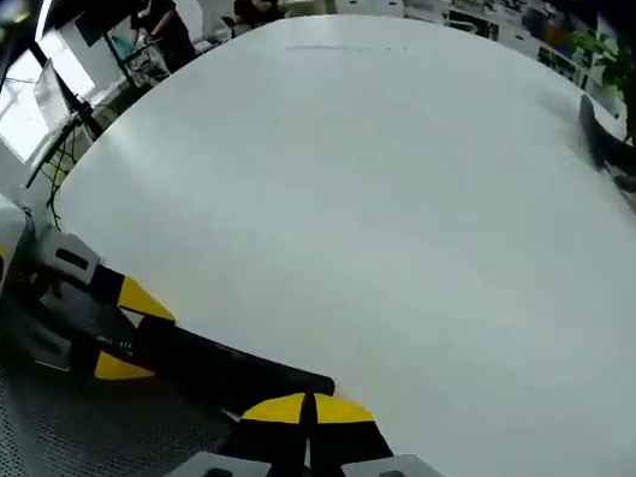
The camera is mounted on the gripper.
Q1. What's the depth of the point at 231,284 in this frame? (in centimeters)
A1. Somewhere near 17.1 cm.

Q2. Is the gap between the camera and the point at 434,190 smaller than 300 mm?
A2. yes

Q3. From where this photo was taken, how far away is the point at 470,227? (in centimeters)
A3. 16.6 cm, roughly.

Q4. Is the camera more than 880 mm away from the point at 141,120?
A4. no

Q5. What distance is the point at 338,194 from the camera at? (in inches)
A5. I'd estimate 7.8 in.

